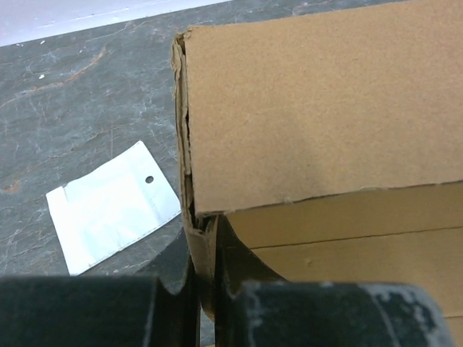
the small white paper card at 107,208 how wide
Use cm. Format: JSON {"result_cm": 10.6}
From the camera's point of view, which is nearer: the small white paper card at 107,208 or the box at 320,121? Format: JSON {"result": "box"}
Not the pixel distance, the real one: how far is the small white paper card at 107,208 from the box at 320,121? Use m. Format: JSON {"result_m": 0.243}
